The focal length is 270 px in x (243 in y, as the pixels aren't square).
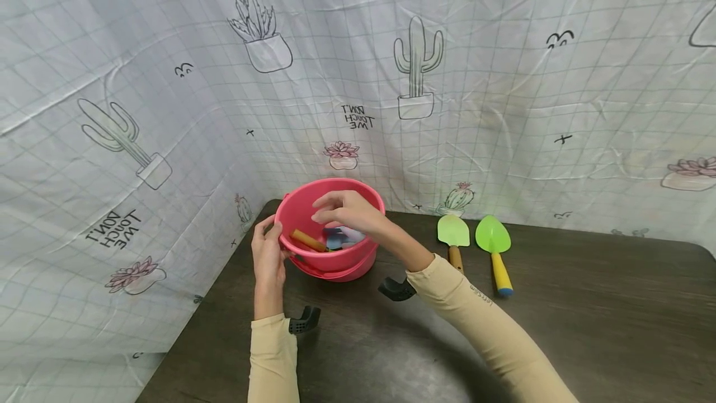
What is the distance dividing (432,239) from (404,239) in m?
0.291

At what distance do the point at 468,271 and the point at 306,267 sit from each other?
333 mm

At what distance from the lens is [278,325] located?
15.98 inches

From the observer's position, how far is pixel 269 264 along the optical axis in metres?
0.427

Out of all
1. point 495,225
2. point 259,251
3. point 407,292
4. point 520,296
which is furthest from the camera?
point 495,225

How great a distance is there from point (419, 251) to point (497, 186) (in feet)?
1.032

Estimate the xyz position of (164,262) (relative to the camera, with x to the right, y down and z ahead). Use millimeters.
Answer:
(-327, 123, 484)

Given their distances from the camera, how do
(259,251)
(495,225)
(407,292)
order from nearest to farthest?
(407,292), (259,251), (495,225)

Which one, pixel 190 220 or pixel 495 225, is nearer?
pixel 190 220

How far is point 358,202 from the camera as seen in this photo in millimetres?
392

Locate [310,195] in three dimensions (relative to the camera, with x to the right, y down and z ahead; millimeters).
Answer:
(-77, -13, 572)

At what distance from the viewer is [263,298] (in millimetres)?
409

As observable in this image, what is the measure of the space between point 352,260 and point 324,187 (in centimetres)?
18.0

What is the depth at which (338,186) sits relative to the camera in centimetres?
56.4

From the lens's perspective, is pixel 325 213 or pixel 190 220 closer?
pixel 325 213

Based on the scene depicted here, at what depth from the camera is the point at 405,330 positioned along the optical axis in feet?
1.619

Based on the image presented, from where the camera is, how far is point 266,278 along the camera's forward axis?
419 mm

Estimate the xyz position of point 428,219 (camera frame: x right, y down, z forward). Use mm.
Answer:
(202, 49, 667)

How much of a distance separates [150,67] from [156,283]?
41.4 centimetres

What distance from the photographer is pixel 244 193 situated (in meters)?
0.711

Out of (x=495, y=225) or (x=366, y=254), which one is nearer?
(x=366, y=254)

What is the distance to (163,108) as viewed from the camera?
1.510ft

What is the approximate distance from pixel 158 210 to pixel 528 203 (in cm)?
70.7
